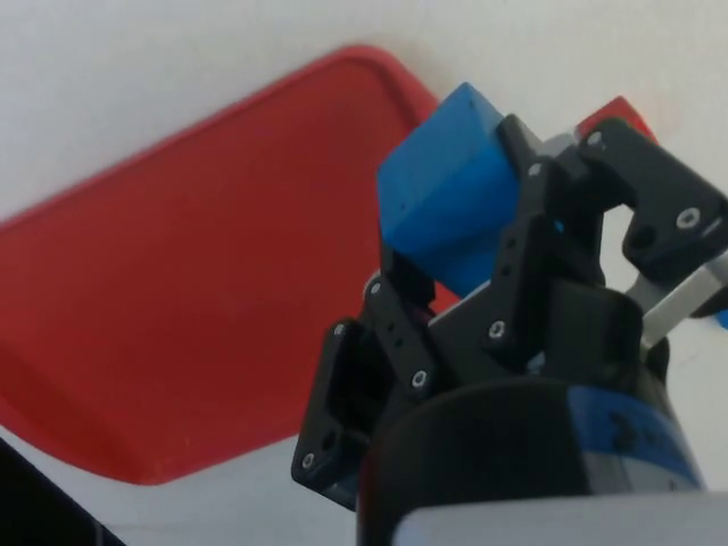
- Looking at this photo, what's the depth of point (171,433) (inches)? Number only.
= 21.9
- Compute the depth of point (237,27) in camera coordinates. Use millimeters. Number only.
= 359
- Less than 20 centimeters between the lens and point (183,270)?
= no
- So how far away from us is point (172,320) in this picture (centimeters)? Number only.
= 48.0
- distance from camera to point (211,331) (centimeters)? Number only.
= 48.9
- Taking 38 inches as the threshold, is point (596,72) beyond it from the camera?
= no
